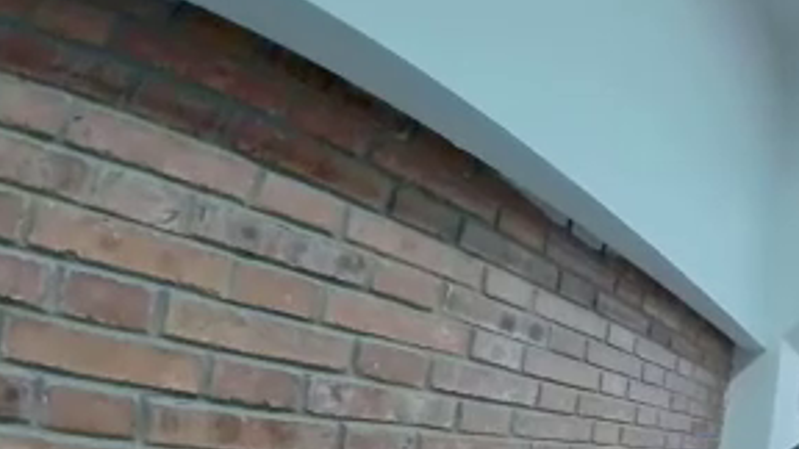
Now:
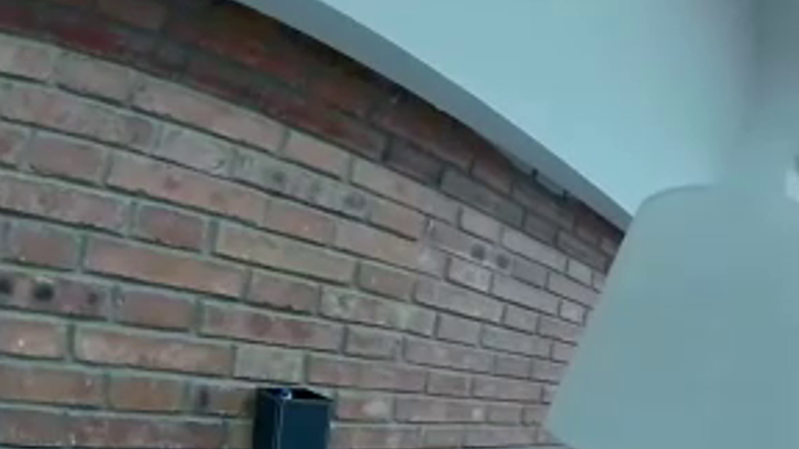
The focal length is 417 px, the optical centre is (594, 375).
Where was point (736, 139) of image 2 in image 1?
[772, 183]
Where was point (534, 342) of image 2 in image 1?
[573, 424]
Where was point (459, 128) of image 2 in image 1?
[482, 171]
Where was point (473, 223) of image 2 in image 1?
[500, 286]
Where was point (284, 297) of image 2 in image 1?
[258, 391]
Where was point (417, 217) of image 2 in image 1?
[432, 281]
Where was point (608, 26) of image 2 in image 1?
[647, 56]
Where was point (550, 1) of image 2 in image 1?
[586, 22]
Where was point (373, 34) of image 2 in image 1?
[372, 43]
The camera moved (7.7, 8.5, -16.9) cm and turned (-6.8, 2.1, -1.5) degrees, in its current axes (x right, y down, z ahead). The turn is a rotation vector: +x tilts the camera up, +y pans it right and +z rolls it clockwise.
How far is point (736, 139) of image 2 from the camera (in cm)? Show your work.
Match in image 1: (772, 183)
Lens distortion: too large to triangulate
Depth by eye ~ 169.7 cm
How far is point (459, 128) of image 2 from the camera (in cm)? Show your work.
Match in image 1: (482, 171)
Lens distortion: too large to triangulate
Depth by eye ~ 78.5 cm
